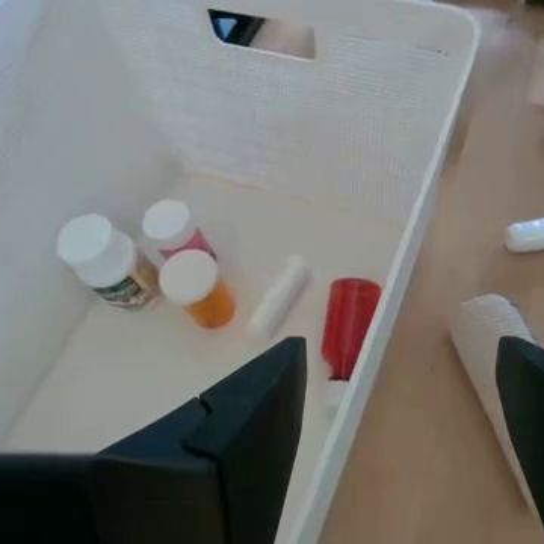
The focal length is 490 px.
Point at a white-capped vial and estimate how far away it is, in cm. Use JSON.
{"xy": [105, 260], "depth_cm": 37.6}
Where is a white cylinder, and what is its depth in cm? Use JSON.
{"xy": [277, 295], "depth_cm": 43.5}
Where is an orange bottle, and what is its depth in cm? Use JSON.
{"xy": [197, 287], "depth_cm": 37.8}
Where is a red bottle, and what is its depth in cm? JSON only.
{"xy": [351, 327], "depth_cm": 39.4}
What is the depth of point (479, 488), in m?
0.358
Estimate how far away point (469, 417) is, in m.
0.383
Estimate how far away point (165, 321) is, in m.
0.437
